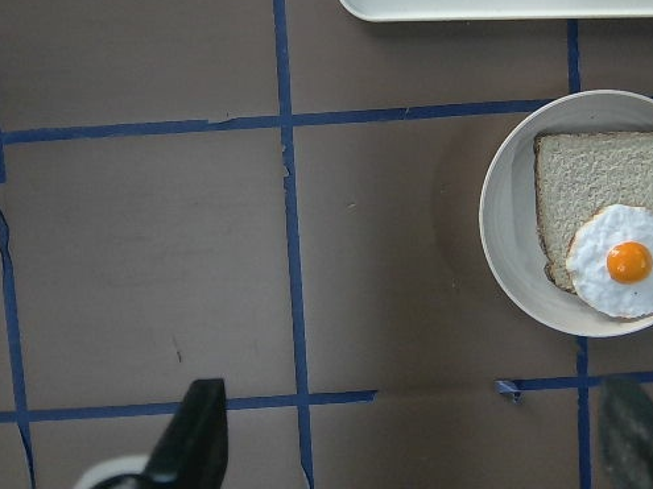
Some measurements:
Which side of the fingers is the fried egg on, and how far over? Round it.
Right by 8 inches.
Measured only along the gripper's pointing direction, how far away from the fingertips is the fried egg? Round it.
13 inches.
